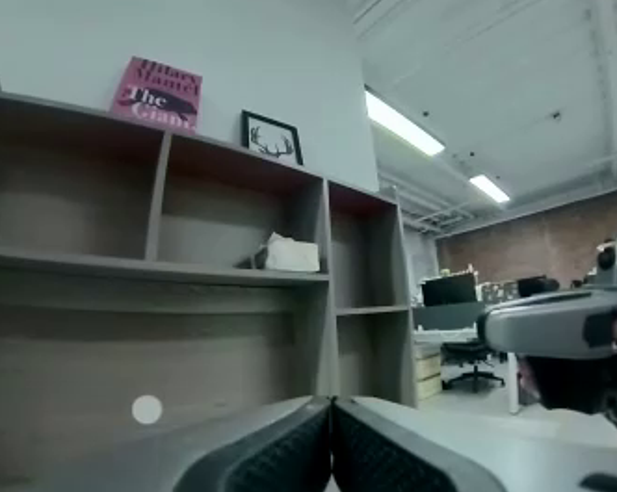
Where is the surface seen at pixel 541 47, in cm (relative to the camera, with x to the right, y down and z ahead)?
(181.7, -160.4, 152.7)

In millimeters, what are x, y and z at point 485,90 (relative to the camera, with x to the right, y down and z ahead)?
(1587, -1434, 2076)

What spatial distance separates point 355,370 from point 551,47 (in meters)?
2.754

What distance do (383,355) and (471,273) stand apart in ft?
6.595

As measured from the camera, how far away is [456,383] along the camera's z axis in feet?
8.753

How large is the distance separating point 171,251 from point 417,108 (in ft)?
8.724

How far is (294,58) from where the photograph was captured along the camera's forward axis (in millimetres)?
829

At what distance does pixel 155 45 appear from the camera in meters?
0.553

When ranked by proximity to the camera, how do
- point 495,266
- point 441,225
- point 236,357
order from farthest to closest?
point 441,225, point 495,266, point 236,357

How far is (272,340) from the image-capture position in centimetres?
56.3

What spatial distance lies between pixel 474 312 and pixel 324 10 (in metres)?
2.418

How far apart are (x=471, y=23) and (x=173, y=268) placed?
2403 millimetres

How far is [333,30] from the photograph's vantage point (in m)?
1.037

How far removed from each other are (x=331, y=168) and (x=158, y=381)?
26.59 inches

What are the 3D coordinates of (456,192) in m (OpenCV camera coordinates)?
(2.195, -0.819, 3.821)

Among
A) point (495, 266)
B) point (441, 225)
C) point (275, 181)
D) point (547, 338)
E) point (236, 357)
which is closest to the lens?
point (547, 338)

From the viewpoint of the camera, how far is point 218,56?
0.653 m

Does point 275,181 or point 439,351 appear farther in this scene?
point 439,351

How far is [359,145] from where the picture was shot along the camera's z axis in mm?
909

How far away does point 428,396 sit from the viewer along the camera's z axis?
7.885ft

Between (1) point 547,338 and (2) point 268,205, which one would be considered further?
(2) point 268,205

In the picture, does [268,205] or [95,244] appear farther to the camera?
[268,205]

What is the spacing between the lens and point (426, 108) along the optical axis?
2392 millimetres
